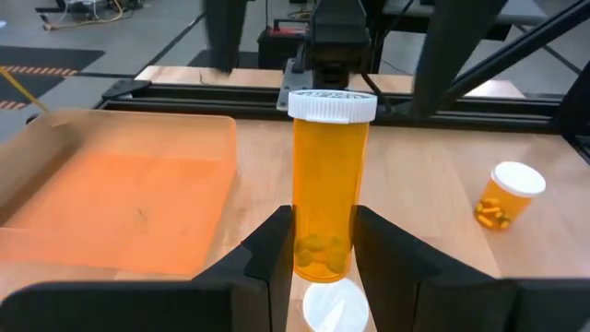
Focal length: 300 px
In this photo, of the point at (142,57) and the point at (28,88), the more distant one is the point at (142,57).
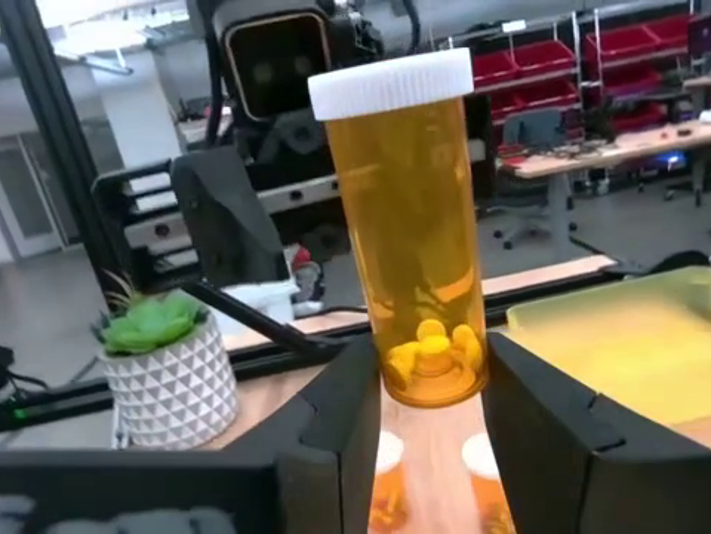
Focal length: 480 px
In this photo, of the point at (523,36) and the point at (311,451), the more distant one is the point at (523,36).
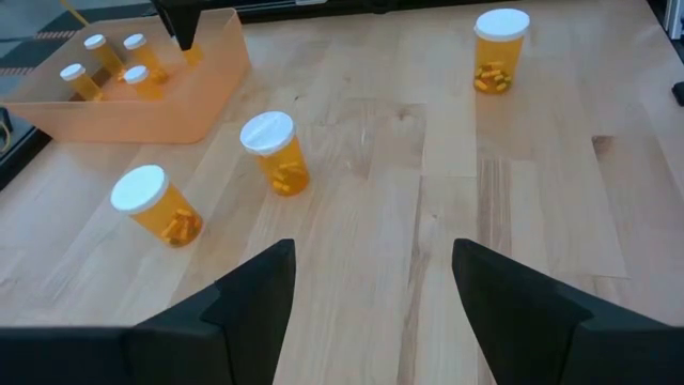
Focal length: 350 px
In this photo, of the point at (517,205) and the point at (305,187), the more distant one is the point at (305,187).
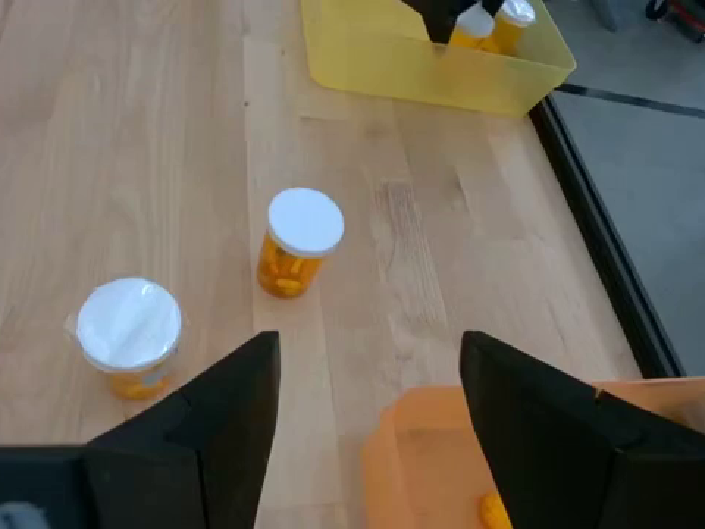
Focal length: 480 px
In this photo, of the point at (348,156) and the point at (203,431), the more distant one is the point at (348,156).
